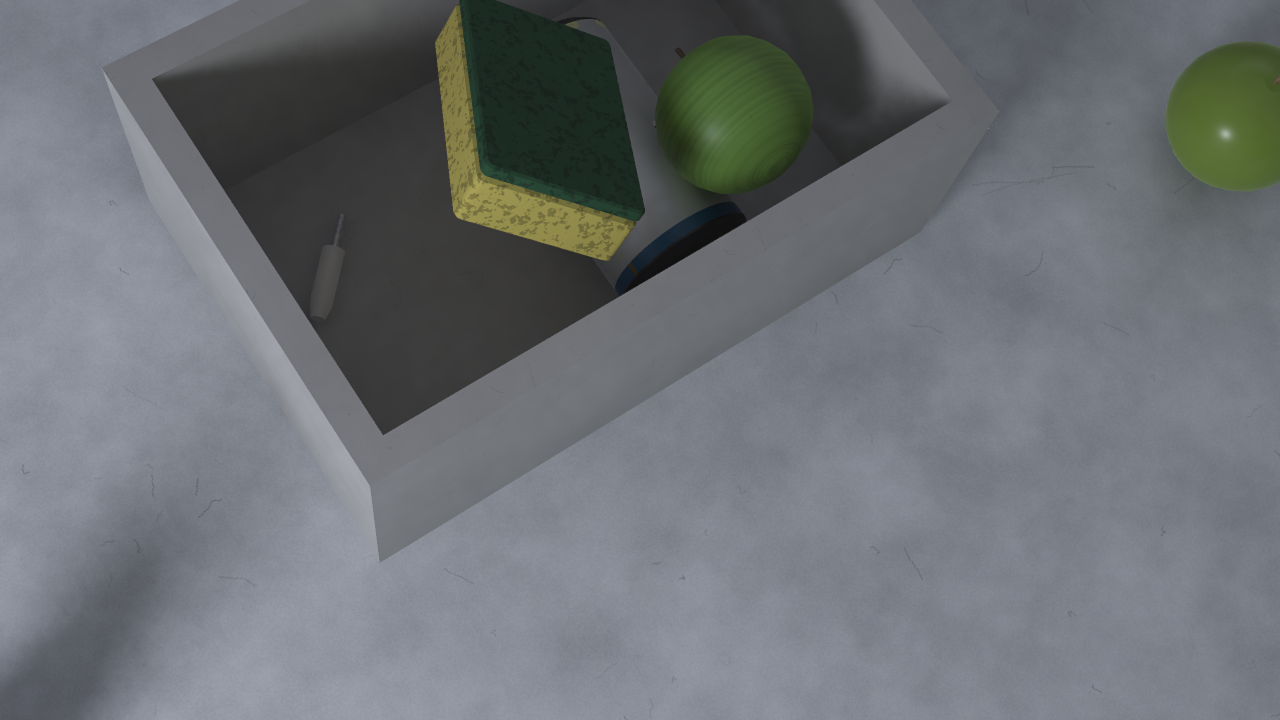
1. Which would the camera see as farther away: the plug at (327, 274) or the sponge at (536, 129)? Answer in a sentence.
Looking at the plug at (327, 274) and the sponge at (536, 129), the one further back is the plug.
2. How far from the camera would you say the spot at pixel (321, 610) is? Answer in centimetres. Answer in a sentence.
Along the camera's viewing axis, the spot at pixel (321, 610) is 71.2 centimeters out.
3. Using depth, how far is the sponge at (536, 129) from the spot at pixel (766, 498)? Answer in centimetres. Answer in a sentence.
The vector from the sponge at (536, 129) to the spot at pixel (766, 498) has a length of 20.7 centimeters.
4. does the spot at pixel (412, 22) sit further than 100 centimeters away from the lens
(yes/no)
No
